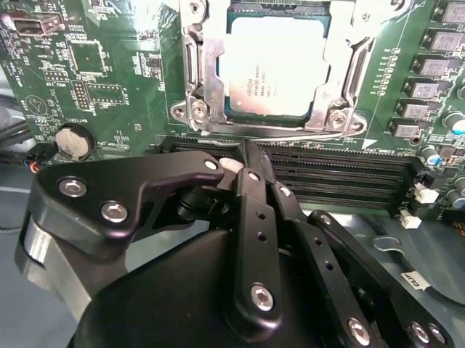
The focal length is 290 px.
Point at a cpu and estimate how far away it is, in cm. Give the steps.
Location: (272, 69)
Edge pixels: (228, 64), (327, 68)
Span in the image = sqrt((327 - 228)^2 + (68 - 64)^2) = 99 px
True span: about 4.5 cm
Distance = focal length * true span / span in the image = 290 * 4.5 / 99 = 13.2 cm
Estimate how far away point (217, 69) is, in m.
0.134
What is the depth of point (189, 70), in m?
0.137
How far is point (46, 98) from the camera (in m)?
0.162
